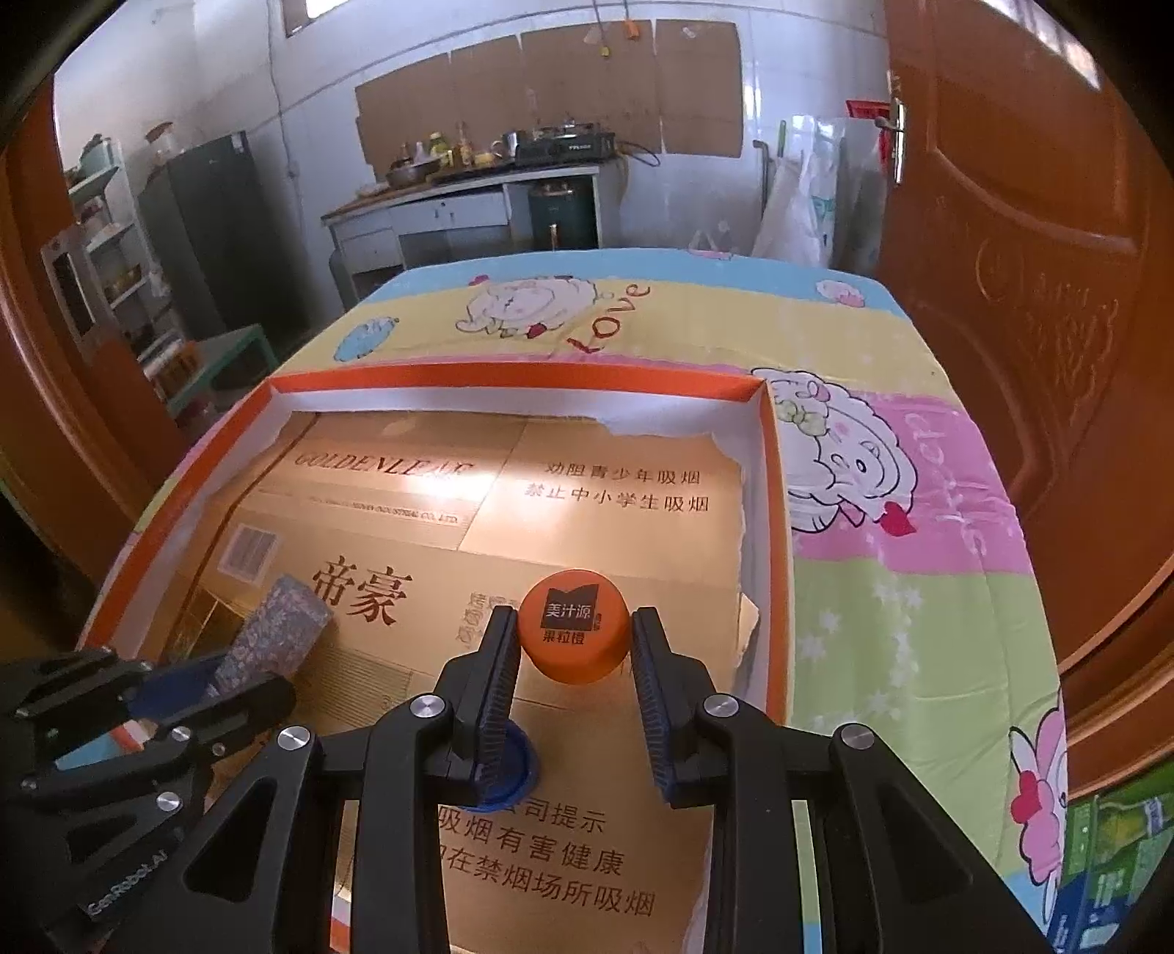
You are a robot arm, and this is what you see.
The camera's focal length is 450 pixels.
The true width of the orange bottle cap located at (574, 637) is 29 millimeters.
Out of the kitchen counter located at (470, 199) and the orange bottle cap located at (574, 637), the one further from the camera is the kitchen counter.
From the kitchen counter located at (470, 199) to the cartoon sheep cloth located at (918, 514) it is 1690 millimeters.
